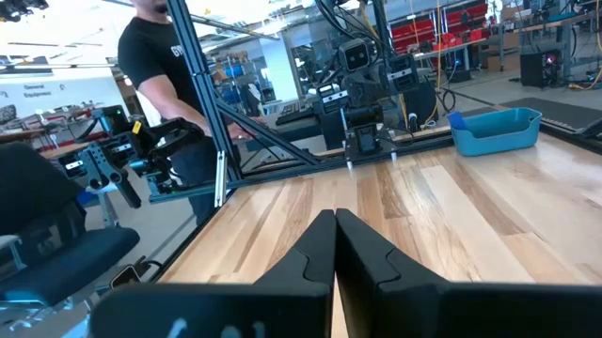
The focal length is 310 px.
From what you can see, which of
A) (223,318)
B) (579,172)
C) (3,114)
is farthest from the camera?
(3,114)

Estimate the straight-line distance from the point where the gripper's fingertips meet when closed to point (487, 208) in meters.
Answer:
0.421

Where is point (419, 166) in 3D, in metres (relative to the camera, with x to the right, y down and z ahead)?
(0.246, -0.013, 0.658)

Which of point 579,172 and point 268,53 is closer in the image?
point 579,172

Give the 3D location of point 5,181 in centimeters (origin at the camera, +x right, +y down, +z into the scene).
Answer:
(-134.1, 4.0, 135.4)

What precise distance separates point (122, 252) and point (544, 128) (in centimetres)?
169.7

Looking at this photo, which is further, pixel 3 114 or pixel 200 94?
pixel 3 114

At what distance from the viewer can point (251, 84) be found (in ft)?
14.436

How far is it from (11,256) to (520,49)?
587.9 centimetres

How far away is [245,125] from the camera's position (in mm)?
798

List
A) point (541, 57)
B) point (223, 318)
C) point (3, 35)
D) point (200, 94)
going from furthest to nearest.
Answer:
point (541, 57), point (3, 35), point (200, 94), point (223, 318)

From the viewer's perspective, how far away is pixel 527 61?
4473 mm

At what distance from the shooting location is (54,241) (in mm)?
1464

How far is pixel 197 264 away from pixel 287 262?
19.26 inches

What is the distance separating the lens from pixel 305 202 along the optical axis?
0.633 metres

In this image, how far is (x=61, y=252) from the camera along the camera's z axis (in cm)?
149.1

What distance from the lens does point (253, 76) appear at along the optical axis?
174.69 inches

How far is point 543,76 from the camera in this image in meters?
4.281

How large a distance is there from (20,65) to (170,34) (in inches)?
160.81

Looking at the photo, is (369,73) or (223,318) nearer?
(223,318)

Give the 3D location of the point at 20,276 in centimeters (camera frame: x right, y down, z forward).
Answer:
(-123.8, 45.1, 131.6)

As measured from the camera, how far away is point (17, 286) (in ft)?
4.031

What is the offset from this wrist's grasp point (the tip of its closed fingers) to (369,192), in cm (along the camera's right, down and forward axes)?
(11.4, 2.1, 49.0)

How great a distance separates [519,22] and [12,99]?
258.93 inches

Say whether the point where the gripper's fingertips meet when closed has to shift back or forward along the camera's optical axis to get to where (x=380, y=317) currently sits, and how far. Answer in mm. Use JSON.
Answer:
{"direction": "back", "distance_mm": 51}

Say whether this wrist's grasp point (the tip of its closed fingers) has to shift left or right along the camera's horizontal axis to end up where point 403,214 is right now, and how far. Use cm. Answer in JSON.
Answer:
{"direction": "right", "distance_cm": 14.7}

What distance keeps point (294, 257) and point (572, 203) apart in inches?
19.27
